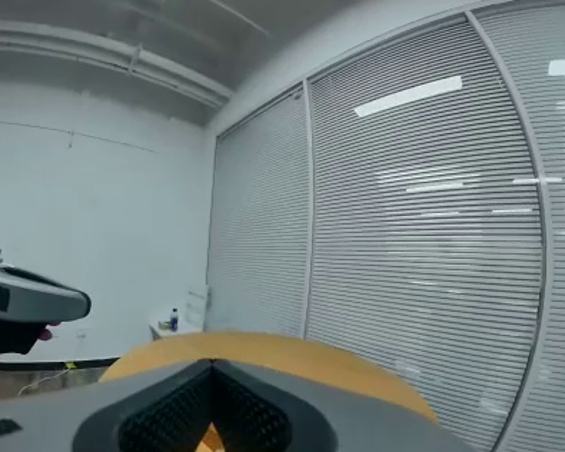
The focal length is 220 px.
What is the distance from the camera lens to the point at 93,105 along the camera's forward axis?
56.18 inches

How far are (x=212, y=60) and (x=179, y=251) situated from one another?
2.385 m

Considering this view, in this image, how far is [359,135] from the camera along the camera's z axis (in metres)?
1.190

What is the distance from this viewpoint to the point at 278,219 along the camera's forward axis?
58.38 inches

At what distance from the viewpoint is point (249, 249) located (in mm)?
1613

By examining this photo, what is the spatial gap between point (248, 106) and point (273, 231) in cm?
121.1

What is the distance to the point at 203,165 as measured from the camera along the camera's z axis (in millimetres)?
2219

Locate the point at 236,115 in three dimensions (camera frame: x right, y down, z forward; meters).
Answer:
(-0.391, -1.074, 1.971)

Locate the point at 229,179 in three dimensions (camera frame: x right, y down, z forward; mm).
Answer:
(-458, -424, 1893)

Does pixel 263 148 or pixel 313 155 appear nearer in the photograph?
pixel 313 155

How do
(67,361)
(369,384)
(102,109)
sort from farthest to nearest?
(102,109)
(67,361)
(369,384)

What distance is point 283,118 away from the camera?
1.589 m

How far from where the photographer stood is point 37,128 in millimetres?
1044

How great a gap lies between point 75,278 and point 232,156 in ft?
5.799

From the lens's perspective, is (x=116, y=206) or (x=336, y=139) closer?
(x=336, y=139)

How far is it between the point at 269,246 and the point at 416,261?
34.86 inches

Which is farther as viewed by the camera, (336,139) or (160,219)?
(160,219)

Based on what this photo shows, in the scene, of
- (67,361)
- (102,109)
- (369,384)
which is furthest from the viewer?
(102,109)

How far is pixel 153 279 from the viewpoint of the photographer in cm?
172.6

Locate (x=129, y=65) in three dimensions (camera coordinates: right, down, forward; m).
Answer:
(-1.186, -1.464, 1.360)

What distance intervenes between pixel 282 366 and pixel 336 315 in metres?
0.503

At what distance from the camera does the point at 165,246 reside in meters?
1.847

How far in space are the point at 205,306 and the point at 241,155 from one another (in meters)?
1.406
